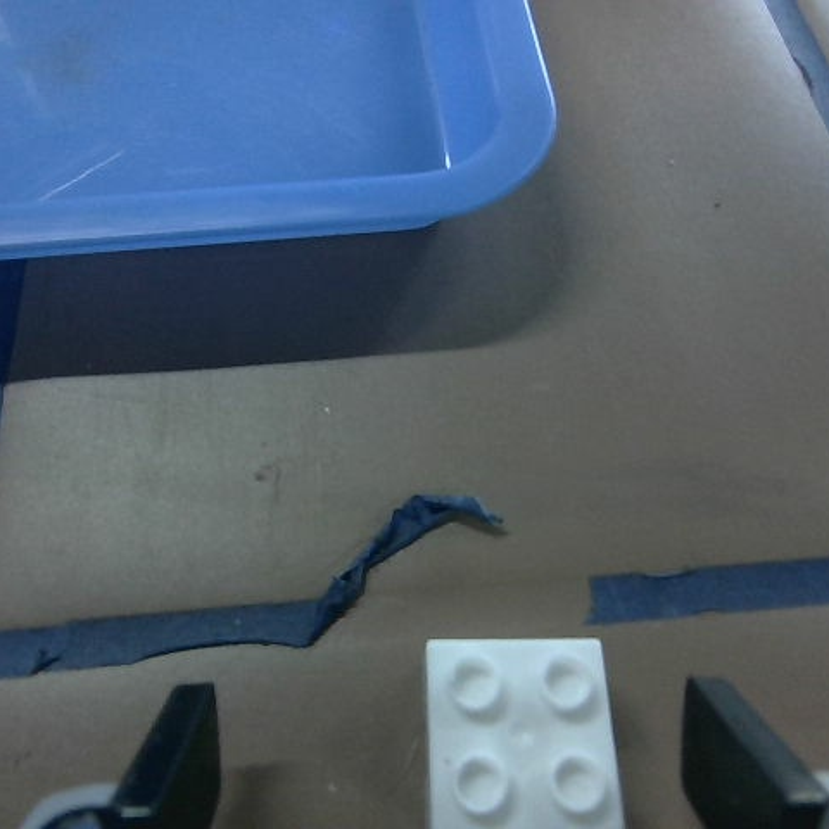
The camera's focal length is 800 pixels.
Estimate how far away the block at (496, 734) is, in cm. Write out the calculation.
Real size: about 3.1 cm
Edge pixels: (429, 734), (612, 734)
Size in pixels = 612 - 429 = 183 px
Depth = focal length * real size / size in pixels = 800 * 3.1 / 183 = 13.6 cm
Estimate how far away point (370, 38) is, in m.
0.255
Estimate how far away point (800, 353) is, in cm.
19.7
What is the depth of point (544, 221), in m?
0.218
